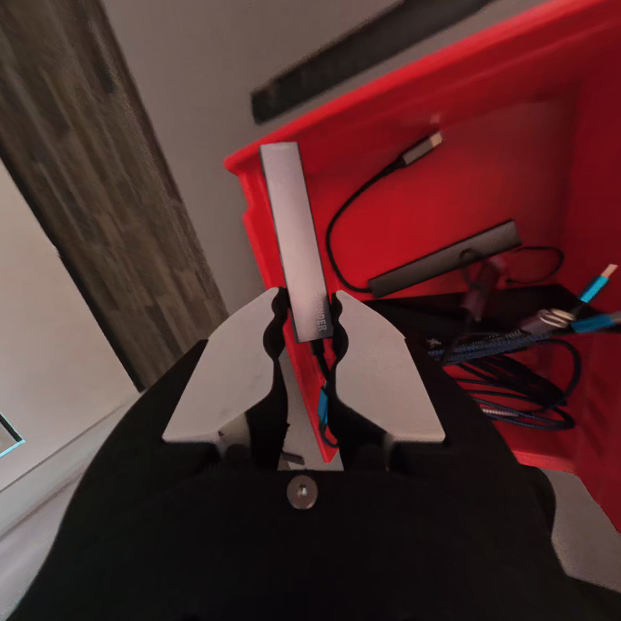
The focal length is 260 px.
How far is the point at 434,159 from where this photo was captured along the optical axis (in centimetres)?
20.2

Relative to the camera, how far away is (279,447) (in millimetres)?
460

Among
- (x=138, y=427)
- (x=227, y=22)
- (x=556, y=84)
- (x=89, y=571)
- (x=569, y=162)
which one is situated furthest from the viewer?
(x=227, y=22)

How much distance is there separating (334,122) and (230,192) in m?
0.18

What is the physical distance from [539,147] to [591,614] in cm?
58.9

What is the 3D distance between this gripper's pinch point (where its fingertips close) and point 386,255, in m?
0.14

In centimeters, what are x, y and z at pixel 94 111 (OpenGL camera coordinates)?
(-104.2, 96.1, -125.5)

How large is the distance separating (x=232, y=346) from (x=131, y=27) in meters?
0.37

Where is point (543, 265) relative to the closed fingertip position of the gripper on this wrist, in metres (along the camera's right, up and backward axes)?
(0.182, 0.026, -0.059)

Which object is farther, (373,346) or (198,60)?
(198,60)

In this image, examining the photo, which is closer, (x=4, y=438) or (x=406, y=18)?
(x=406, y=18)

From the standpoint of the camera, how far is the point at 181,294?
1579 mm

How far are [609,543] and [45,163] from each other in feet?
8.56

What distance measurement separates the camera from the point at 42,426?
1767mm

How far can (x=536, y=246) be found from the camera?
199 millimetres

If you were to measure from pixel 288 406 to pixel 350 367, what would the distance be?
360 millimetres

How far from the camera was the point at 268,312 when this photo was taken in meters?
0.11

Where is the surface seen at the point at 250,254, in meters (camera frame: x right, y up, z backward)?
(-0.073, 0.068, -0.318)

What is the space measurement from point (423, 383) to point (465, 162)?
0.20m

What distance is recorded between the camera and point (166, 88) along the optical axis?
0.27 m

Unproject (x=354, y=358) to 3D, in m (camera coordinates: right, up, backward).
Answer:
(0.014, -0.016, -0.085)

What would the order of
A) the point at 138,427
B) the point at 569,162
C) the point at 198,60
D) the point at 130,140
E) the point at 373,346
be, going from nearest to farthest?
the point at 138,427
the point at 373,346
the point at 569,162
the point at 198,60
the point at 130,140

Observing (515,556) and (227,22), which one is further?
(227,22)

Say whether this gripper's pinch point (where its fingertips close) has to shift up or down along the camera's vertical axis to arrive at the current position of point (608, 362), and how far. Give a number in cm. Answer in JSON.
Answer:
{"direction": "down", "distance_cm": 4.1}

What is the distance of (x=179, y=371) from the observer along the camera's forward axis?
0.08 m

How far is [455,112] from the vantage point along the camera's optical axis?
163mm

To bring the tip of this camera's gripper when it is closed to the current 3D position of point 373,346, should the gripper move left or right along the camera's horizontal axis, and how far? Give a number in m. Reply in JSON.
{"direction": "right", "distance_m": 0.022}
